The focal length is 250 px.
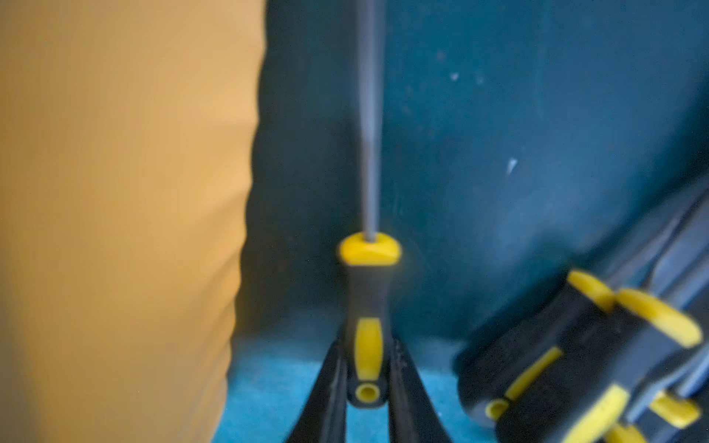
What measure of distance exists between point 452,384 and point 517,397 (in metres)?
0.024

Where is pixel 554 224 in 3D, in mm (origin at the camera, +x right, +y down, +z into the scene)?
(61, 1, 75)

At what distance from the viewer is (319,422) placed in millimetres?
65

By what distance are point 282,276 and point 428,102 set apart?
0.217ft

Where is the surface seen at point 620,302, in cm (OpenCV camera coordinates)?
(7.4, 2.2, 6.9)

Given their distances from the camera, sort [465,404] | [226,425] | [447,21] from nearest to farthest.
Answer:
1. [447,21]
2. [465,404]
3. [226,425]

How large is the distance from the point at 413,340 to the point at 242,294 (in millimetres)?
63

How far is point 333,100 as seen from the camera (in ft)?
0.203

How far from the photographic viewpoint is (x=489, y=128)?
64mm

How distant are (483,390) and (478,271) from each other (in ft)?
0.131

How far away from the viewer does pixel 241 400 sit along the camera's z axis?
10.4 cm

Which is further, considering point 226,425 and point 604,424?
point 226,425

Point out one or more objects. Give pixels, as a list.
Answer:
- box wall (114, 192)

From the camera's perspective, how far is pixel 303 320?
3.53 inches

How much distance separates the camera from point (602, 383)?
6.9 cm

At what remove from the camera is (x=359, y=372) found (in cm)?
7.6

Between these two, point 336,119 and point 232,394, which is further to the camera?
point 232,394

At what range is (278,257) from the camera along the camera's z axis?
3.21 inches
